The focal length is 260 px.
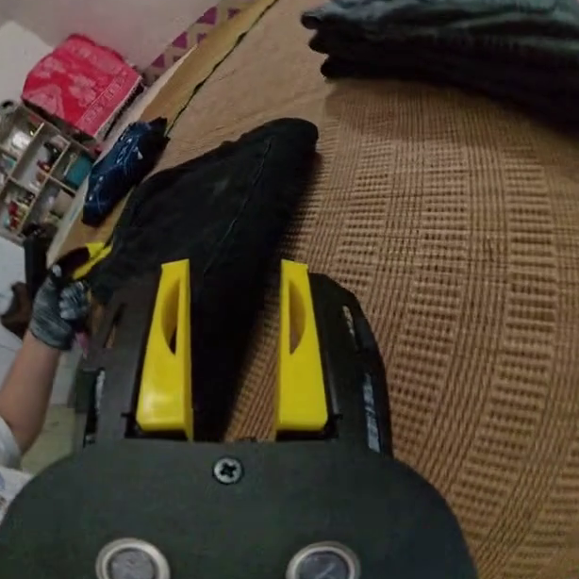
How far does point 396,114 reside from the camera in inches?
7.85

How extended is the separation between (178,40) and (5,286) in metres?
2.373

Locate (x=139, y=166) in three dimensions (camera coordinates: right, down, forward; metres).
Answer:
(-0.340, -0.285, 0.505)

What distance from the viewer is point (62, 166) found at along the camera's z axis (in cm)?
166.1

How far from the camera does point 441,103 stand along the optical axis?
176 mm

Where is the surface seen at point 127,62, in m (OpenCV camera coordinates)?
(-1.401, -2.118, 1.582)

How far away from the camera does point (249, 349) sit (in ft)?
0.645

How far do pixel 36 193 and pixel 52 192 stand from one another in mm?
157

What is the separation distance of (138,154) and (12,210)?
2242 mm

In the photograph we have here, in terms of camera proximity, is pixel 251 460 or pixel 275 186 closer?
pixel 251 460

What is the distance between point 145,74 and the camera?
173.4cm

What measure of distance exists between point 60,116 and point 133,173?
6.723 feet

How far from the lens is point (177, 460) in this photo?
1.82 inches

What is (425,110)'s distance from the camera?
184 millimetres

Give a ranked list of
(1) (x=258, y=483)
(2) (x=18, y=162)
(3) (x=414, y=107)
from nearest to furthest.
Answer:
(1) (x=258, y=483) → (3) (x=414, y=107) → (2) (x=18, y=162)

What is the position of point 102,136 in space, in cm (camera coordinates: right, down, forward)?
(-155.6, -131.5, 165.0)

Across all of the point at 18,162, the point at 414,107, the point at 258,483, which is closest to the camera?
the point at 258,483

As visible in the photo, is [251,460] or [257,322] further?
[257,322]

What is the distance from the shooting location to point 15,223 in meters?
1.433

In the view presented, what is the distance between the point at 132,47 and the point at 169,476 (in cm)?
283.3

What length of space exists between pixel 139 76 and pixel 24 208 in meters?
1.626

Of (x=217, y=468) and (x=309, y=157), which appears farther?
(x=309, y=157)

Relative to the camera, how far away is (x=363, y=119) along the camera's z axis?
0.718ft
